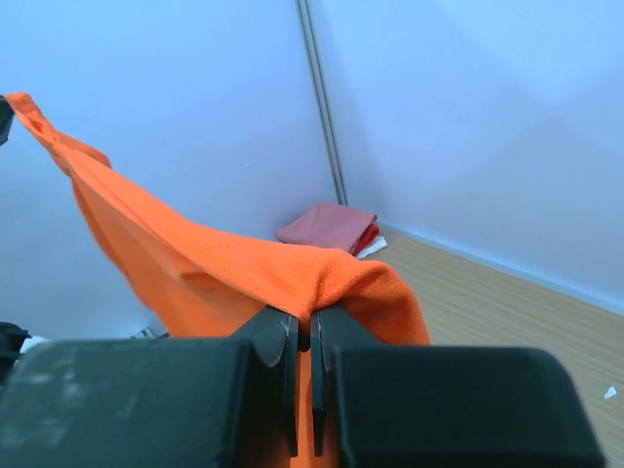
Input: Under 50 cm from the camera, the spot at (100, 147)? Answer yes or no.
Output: No.
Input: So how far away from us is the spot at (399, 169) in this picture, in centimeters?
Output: Around 105.5 cm.
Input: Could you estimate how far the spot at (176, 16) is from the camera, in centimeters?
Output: Around 84.1 cm.
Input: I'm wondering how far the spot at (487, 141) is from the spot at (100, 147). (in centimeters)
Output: Around 83.6 cm.
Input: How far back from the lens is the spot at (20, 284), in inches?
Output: Around 31.6 in.
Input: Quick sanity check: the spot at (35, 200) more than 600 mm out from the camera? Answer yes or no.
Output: Yes.
